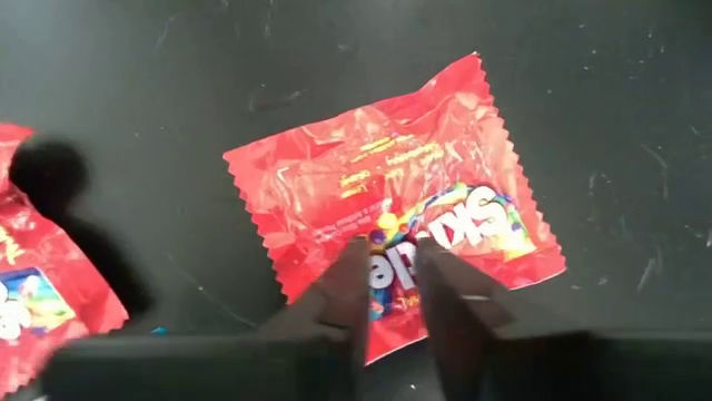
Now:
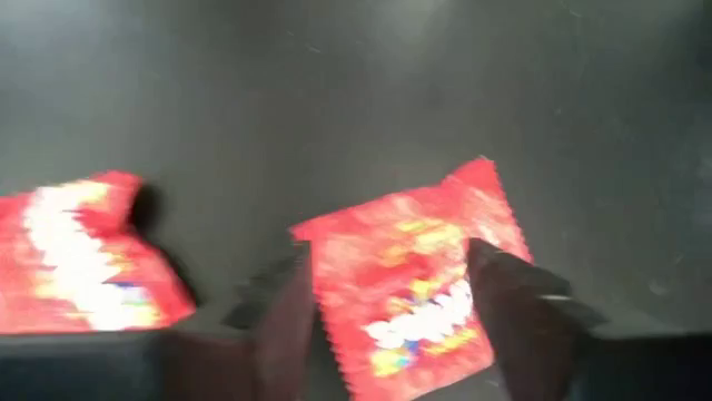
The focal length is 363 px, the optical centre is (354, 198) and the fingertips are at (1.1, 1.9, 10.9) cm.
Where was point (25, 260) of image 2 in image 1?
out of view
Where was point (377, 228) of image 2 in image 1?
[334, 150]
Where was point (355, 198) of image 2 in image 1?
[310, 119]
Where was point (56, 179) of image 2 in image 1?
out of view
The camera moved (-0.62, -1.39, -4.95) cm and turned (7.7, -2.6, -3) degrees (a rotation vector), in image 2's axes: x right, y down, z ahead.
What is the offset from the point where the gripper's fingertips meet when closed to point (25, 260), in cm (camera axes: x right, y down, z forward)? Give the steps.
Match in image 1: out of view, so can't triangulate
Depth ≈ 12.9 cm
Right of the camera ≈ -11.9 cm
Down from the camera ≈ 2.2 cm
From the fingertips = (right, down, depth) − fingertips = (-11.9, 2.2, 12.9) − (1.1, 1.9, 10.9) = (-13.0, 0.3, 2.0) cm
Would the fingertips close on that exact spot? no
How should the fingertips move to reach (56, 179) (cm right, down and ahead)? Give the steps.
Match in image 1: out of view, so can't triangulate
Depth ≈ 14.8 cm
Right of the camera ≈ -12.3 cm
Down from the camera ≈ -0.8 cm
From the fingertips = (right, down, depth) − fingertips = (-12.3, -0.8, 14.8) − (1.1, 1.9, 10.9) = (-13.4, -2.7, 3.9) cm
Would the fingertips close on that exact spot? no
